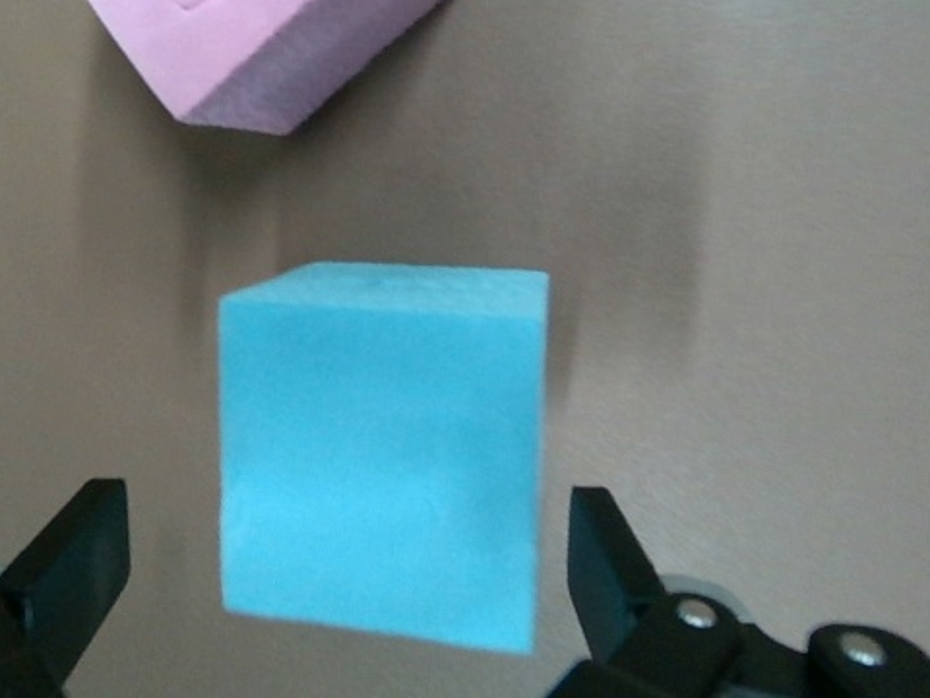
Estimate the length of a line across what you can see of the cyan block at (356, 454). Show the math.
Actual size ≈ 5.8 cm
Endpoints: (222, 449), (540, 462)
Size in pixels = √((540 - 222)² + (462 - 449)²) = 318 px
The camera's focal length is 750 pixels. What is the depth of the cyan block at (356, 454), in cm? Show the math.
Depth = focal length × actual size / size in pixels = 750 × 5.8 / 318 = 13.7 cm
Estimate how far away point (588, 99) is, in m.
0.176
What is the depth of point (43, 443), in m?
0.214
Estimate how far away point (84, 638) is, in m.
0.131
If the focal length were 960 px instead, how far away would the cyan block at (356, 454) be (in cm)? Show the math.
Depth = focal length × actual size / size in pixels = 960 × 5.8 / 318 = 17.5 cm
